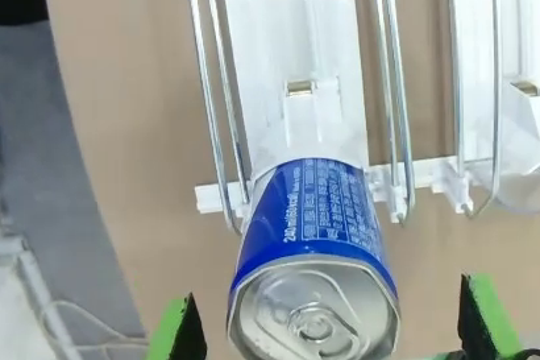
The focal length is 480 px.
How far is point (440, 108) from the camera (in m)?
0.254
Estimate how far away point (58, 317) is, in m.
1.394
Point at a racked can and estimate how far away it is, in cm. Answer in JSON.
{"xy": [312, 318], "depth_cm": 13.3}
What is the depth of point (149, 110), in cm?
25.1
